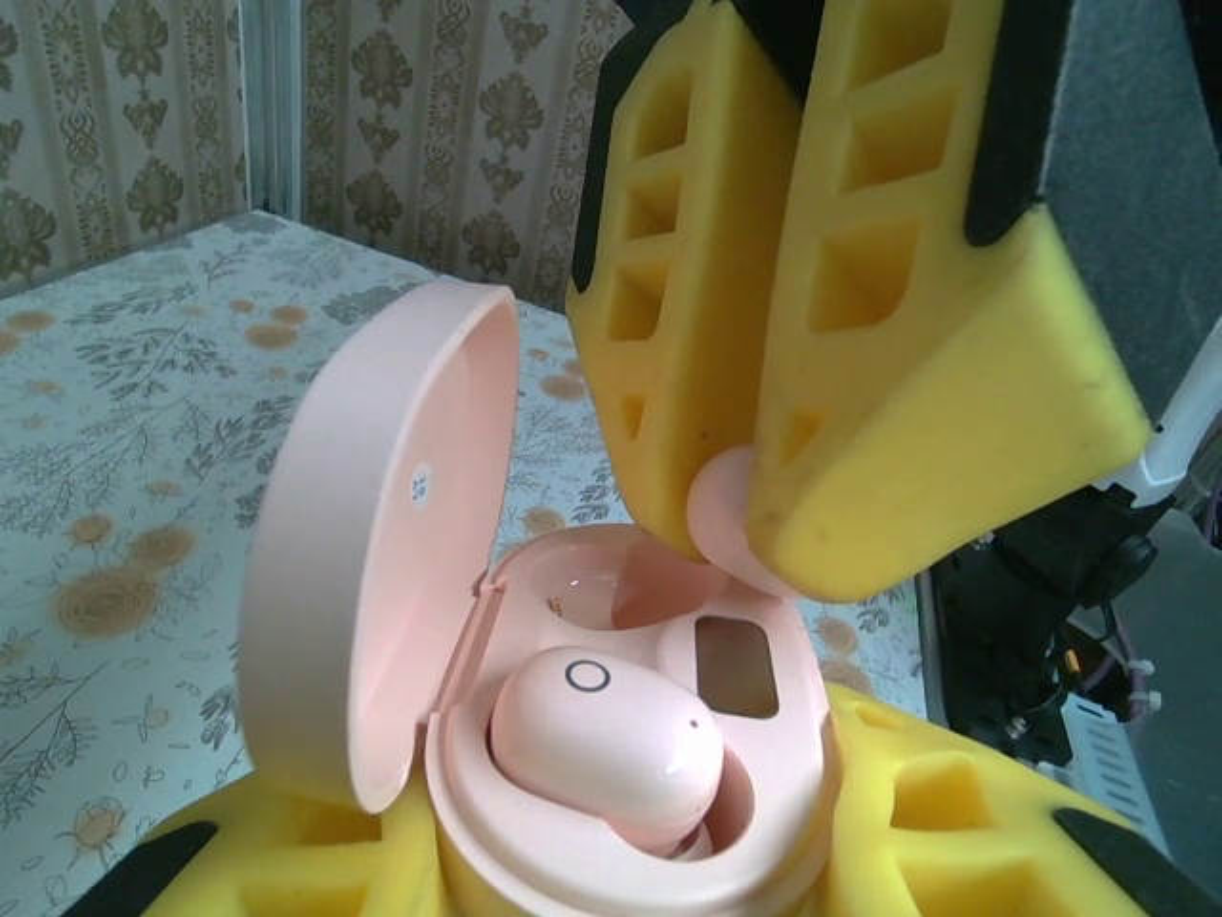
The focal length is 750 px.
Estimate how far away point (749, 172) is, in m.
0.09
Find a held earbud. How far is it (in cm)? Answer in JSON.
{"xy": [722, 520], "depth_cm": 8.1}
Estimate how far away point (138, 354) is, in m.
0.53
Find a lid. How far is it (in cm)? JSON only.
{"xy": [363, 574], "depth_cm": 4.6}
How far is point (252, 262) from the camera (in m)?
0.69
